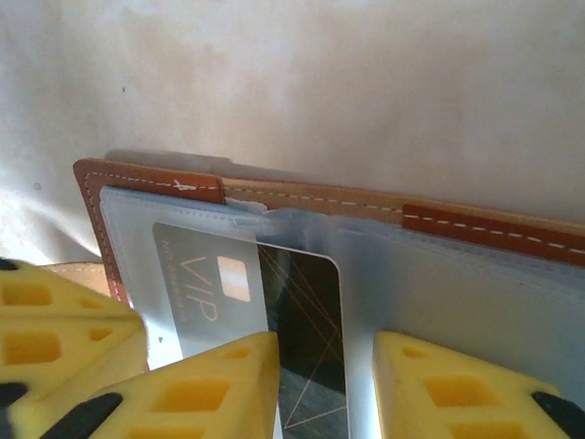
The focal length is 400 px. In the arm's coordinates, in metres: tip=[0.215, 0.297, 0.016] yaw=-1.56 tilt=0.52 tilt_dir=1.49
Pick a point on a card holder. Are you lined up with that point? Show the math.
Card holder: at (565, 324)
Spot straight below the gripper: (328, 349)
Offset right in the image ~ 0.044 m
Offset up in the image ~ 0.023 m
Image right, in the arm's axes = (cos(yaw), sin(yaw)) = (cos(-1.56), sin(-1.56)) = (0.011, -1.000)
Image up, in the arm's axes = (-sin(yaw), cos(yaw)) = (1.000, 0.011)
Move = offset right * image right + offset up * image up = 0.044 * (0.011, -1.000) + 0.023 * (1.000, 0.011) = (0.023, -0.044) m
New position = tip + move = (0.215, 0.297) + (0.023, -0.044) = (0.238, 0.253) m
Distance to move = sqrt(0.023**2 + (-0.044)**2) = 0.050 m
Lined up (within 0.02 m)? 0.050 >= 0.02, so no
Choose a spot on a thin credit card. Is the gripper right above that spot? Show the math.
Thin credit card: at (234, 289)
Spot straight below the gripper: (328, 349)
Offset right in the image ~ -0.027 m
Offset up in the image ~ 0.008 m
Image right, in the arm's axes = (cos(yaw), sin(yaw)) = (cos(-1.56), sin(-1.56)) = (0.011, -1.000)
Image up, in the arm's axes = (-sin(yaw), cos(yaw)) = (1.000, 0.011)
Move = offset right * image right + offset up * image up = -0.027 * (0.011, -1.000) + 0.008 * (1.000, 0.011) = (0.008, 0.027) m
New position = tip + move = (0.215, 0.297) + (0.008, 0.027) = (0.223, 0.324) m
Distance to move = sqrt(0.008**2 + 0.027**2) = 0.028 m
Lined up (within 0.02 m)? 0.028 >= 0.02, so no
